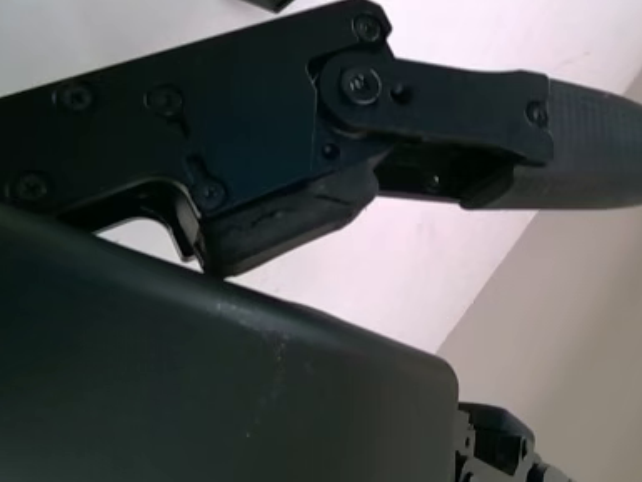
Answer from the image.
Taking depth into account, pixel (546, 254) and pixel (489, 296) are 8.0 cm apart.
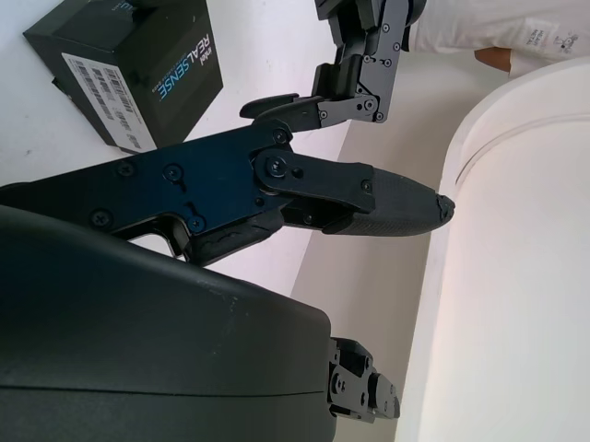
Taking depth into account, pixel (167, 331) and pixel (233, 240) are 2.9 cm apart.
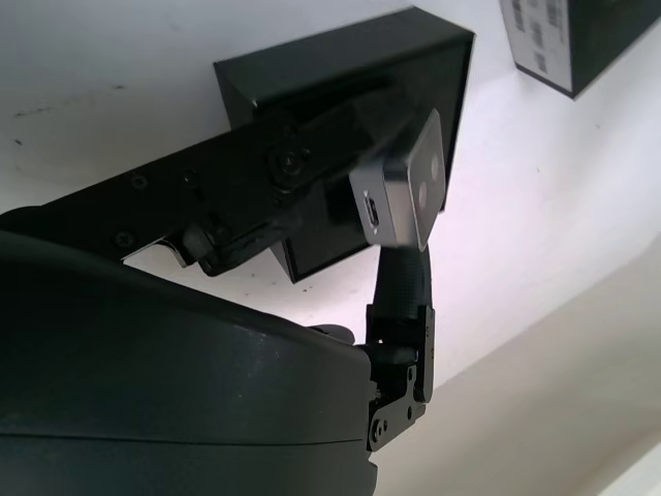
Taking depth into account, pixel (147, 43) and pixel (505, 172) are 24.0 cm apart.
